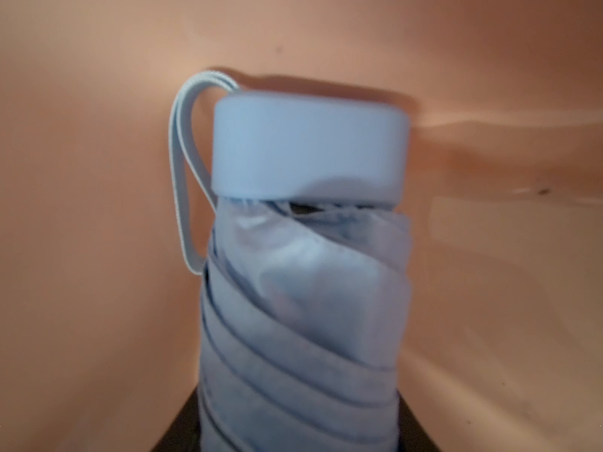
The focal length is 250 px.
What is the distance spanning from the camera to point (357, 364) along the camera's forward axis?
64 mm

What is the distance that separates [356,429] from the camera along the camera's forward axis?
0.061m

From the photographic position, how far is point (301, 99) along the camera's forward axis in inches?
2.48

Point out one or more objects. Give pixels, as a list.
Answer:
- folded light-blue umbrella (304, 313)

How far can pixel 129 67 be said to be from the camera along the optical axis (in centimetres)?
6.2

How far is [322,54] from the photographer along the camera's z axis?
0.204 ft

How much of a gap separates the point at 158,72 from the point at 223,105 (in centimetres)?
2.1

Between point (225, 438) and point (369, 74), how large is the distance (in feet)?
0.294

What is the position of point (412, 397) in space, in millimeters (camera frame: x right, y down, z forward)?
(51, 74, 121)

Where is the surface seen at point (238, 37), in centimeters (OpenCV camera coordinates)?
(-1.5, -4.3, 6.0)

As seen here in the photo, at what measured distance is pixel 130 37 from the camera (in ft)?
0.193

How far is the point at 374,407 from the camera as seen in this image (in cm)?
6.3

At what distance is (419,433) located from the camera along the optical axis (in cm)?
6.4

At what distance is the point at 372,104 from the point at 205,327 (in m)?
0.069

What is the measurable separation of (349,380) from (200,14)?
0.089 metres
